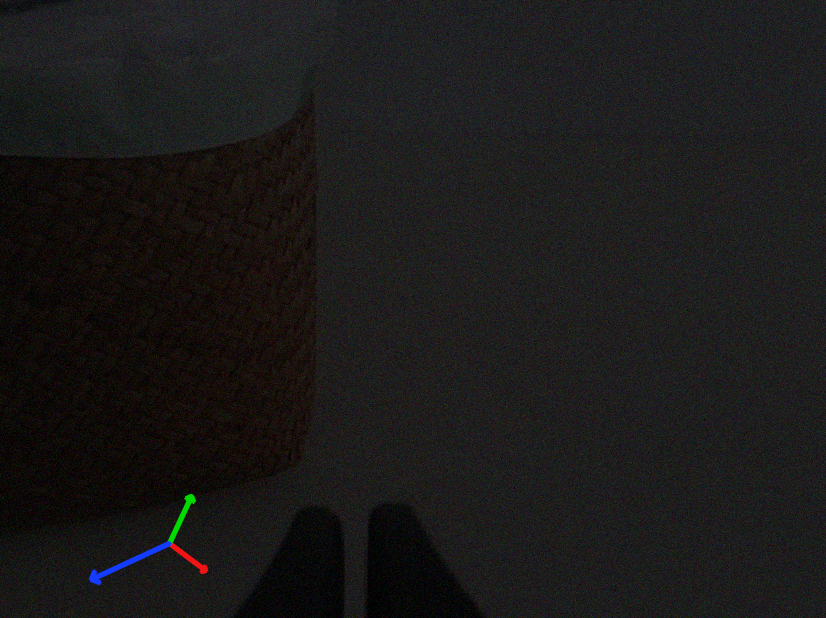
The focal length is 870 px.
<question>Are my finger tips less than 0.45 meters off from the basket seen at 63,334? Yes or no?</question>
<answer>Yes.</answer>
